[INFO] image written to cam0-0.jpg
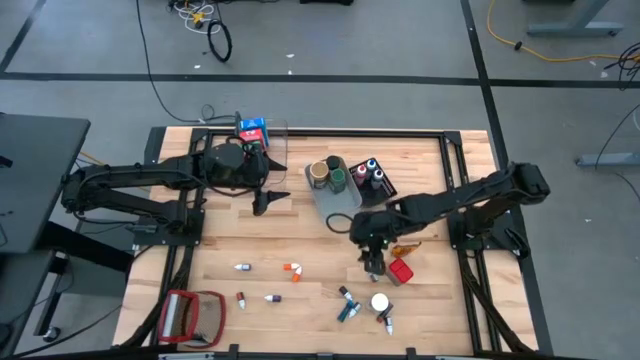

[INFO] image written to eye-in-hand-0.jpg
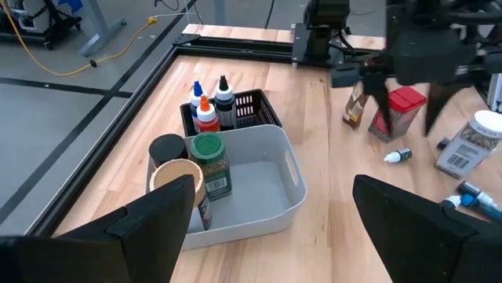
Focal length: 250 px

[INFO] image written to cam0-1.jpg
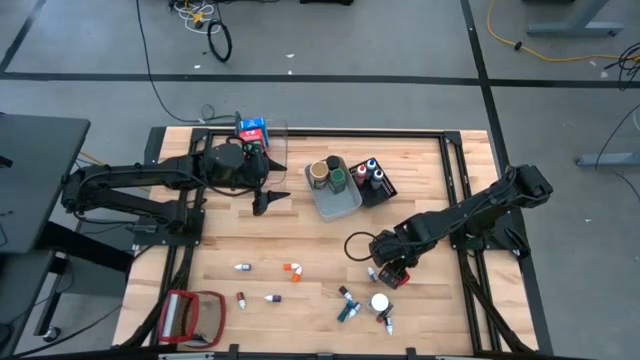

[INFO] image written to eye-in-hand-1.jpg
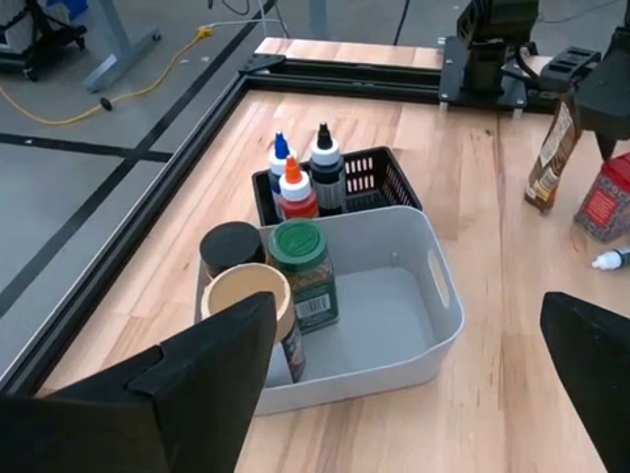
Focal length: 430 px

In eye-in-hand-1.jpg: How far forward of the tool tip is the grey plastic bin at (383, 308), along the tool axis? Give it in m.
0.260
